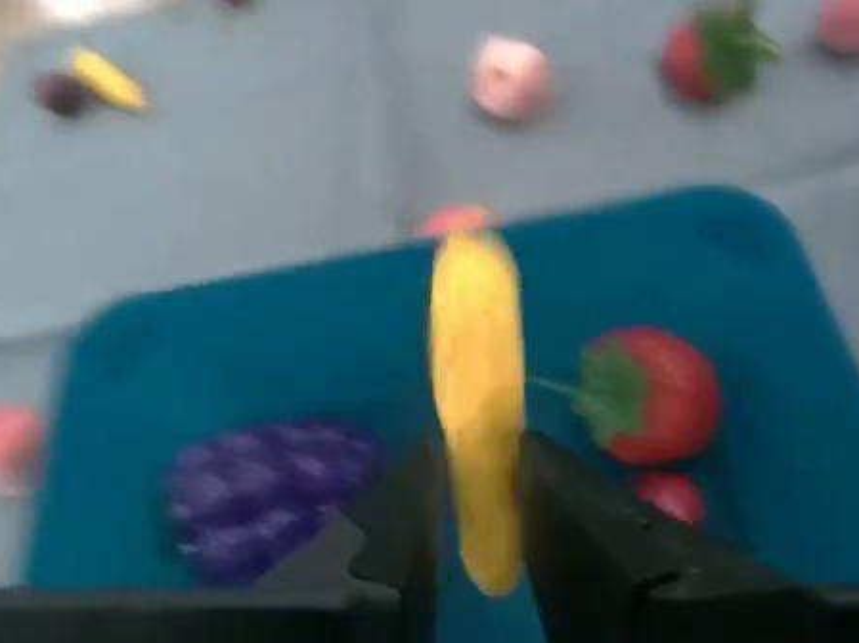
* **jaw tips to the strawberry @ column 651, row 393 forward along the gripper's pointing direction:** 52 mm
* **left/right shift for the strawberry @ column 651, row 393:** right: 50 mm
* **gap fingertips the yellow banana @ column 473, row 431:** 9 mm
